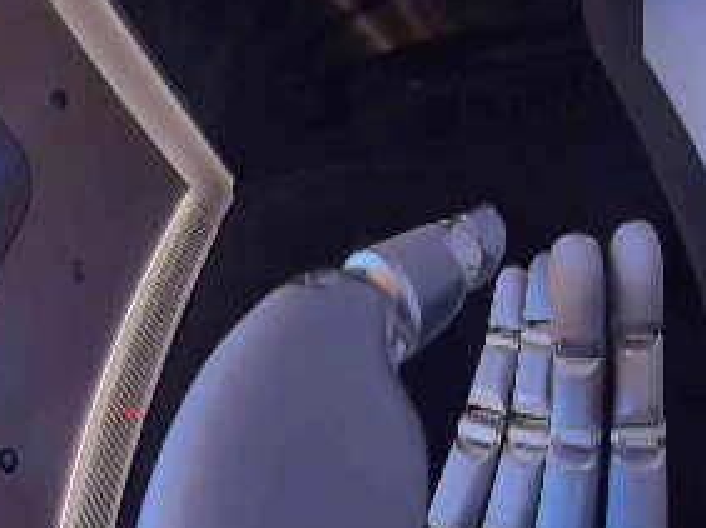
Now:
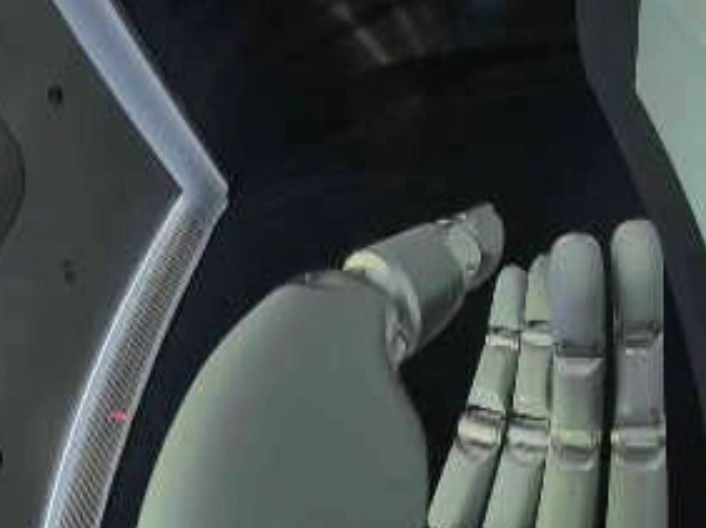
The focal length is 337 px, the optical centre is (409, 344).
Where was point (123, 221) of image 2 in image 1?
[130, 221]
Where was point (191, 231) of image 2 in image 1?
[199, 227]
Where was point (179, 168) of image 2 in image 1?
[184, 165]
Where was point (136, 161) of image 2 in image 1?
[140, 161]
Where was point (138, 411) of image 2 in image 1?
[151, 407]
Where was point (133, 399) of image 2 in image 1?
[146, 394]
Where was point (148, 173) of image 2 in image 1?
[154, 171]
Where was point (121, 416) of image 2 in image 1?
[134, 412]
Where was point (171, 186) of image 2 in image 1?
[177, 182]
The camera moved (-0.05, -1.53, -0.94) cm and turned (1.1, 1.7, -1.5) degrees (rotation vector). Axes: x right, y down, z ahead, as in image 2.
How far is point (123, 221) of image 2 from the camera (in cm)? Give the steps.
Match in image 1: (130, 221)
Lens distortion: too large to triangulate
Depth ~ 117.4 cm
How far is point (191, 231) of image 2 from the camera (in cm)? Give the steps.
Match in image 1: (199, 227)
Lens distortion: too large to triangulate
Depth ~ 141.3 cm
